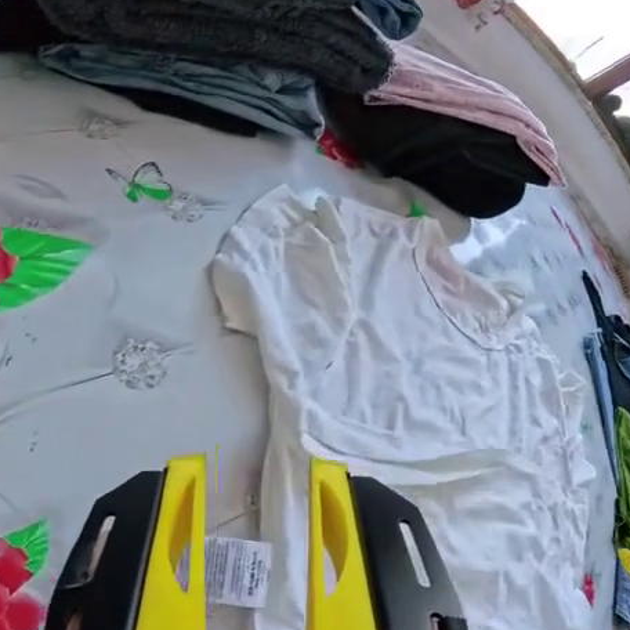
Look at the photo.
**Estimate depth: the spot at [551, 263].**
about 0.952 meters

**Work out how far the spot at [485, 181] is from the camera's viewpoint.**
about 0.587 meters

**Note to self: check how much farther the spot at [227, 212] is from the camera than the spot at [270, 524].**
about 0.118 meters

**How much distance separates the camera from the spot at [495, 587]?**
about 0.319 meters

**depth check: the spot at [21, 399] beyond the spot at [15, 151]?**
no

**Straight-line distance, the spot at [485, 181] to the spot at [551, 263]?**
about 0.507 meters

